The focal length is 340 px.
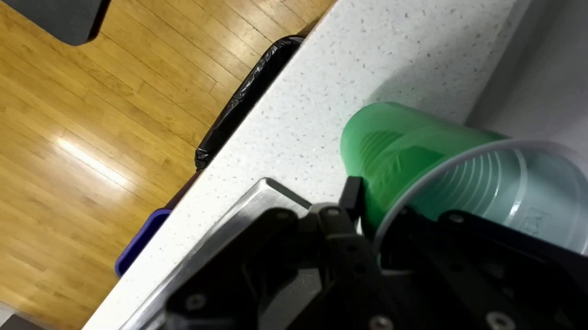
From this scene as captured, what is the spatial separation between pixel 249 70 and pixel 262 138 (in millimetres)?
901

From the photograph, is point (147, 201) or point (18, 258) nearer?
point (147, 201)

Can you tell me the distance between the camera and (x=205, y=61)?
113.0cm

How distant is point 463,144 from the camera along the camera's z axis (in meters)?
0.119

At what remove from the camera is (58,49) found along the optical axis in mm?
1167

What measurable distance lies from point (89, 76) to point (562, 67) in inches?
53.96

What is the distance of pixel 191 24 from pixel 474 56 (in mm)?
1035

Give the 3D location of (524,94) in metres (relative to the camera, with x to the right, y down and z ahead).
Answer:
(0.157, -0.049, 0.232)

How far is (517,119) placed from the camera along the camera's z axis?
0.792 ft

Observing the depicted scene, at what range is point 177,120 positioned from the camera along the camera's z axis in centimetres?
125.5

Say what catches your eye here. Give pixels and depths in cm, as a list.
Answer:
- floor [115, 114]: 127.3 cm

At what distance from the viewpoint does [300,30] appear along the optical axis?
3.385 ft

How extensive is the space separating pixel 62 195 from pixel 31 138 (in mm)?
277

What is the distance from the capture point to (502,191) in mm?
173

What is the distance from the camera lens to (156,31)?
110.2 centimetres

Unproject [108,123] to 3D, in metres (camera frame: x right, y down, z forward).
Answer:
(-0.720, -0.159, 1.295)

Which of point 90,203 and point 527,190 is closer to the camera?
point 527,190

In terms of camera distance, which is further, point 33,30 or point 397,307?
point 33,30
